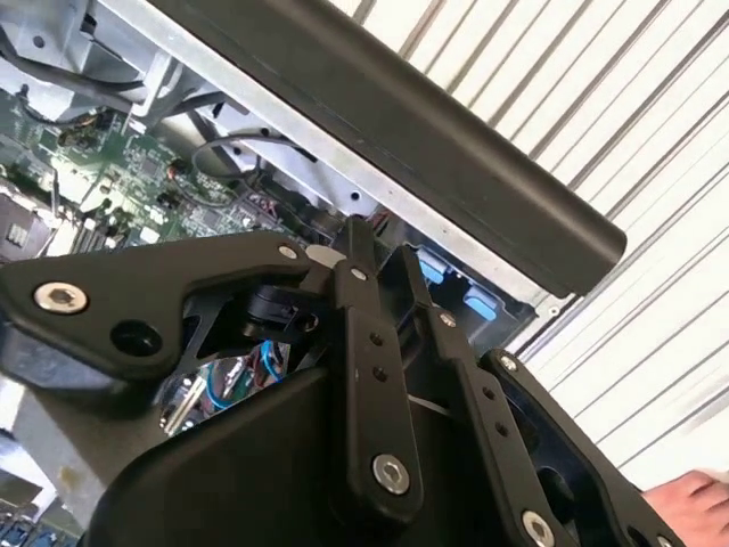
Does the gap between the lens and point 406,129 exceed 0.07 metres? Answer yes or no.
yes

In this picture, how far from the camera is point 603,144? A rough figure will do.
Roughly 0.32 metres.

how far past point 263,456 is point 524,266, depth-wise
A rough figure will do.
By about 0.12 metres.

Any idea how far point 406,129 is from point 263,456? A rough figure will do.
About 0.14 metres, straight-line.

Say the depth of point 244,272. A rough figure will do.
The depth is 0.10 metres.

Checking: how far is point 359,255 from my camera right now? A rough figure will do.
That's 0.14 metres.

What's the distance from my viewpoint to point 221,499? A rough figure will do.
Estimated at 0.06 metres.

